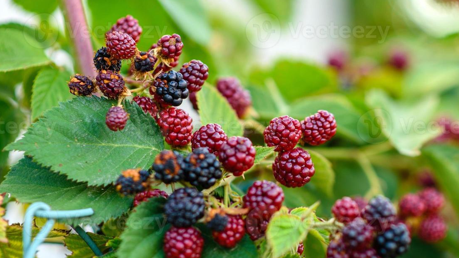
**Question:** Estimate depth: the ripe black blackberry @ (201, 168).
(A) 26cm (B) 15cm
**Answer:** (A)

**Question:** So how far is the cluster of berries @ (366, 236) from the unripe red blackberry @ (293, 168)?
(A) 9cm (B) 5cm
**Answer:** (B)

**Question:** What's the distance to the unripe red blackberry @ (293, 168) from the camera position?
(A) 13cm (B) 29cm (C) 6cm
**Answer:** (B)

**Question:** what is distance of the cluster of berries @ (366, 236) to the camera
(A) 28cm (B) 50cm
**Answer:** (A)

